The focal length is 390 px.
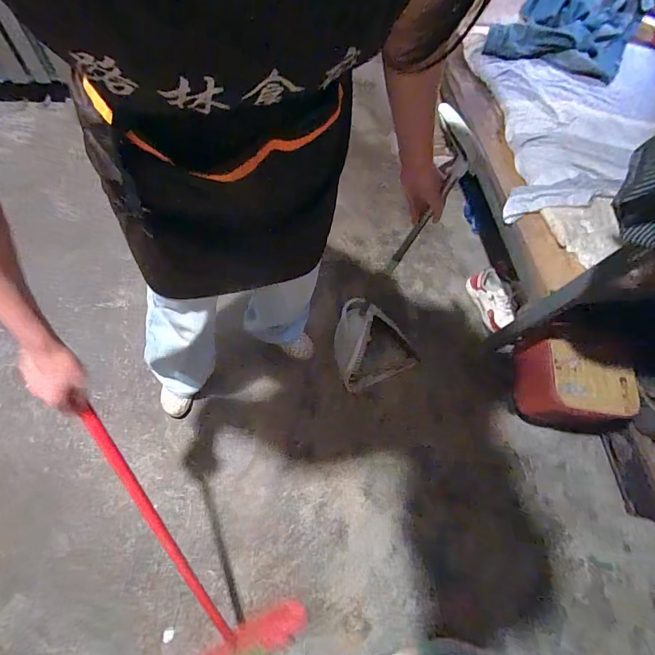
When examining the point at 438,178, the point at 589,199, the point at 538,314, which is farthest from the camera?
the point at 589,199

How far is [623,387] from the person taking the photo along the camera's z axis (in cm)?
111.1

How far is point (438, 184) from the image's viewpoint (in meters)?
0.675

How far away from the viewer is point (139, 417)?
1.177 metres

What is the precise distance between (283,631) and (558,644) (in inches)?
29.57

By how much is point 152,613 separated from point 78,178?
4.477 ft

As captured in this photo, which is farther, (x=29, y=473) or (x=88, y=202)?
(x=88, y=202)

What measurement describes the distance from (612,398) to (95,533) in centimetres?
146.6

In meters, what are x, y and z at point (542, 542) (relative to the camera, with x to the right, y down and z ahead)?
(0.643, 0.648, 1.225)

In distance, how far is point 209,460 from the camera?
1171mm

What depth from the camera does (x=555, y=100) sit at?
126.1cm

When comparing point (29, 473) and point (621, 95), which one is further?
point (621, 95)

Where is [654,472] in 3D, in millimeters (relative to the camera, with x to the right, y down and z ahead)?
(932, 412, 1183)

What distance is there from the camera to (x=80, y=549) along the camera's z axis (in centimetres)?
103.4

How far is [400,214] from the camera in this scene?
1507 millimetres

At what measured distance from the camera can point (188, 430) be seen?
3.924 feet

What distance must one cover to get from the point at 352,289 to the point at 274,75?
1.209 meters

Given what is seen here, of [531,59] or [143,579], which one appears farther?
[531,59]

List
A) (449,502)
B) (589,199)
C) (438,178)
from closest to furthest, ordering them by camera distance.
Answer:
(438,178) → (589,199) → (449,502)

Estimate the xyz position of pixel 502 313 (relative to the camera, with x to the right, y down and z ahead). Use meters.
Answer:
(0.598, -0.051, 1.387)

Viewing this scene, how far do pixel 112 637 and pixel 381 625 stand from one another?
0.697 metres

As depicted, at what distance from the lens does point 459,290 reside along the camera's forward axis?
1490 millimetres

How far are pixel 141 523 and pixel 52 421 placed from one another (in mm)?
414
